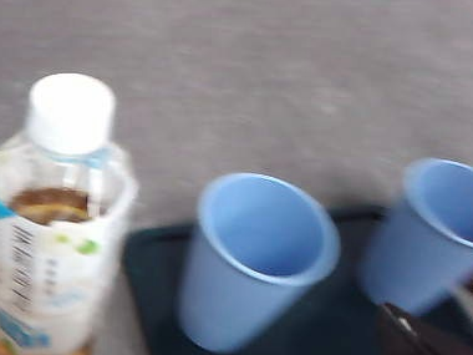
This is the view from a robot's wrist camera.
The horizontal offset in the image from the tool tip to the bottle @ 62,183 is 5.0 cm to the left.
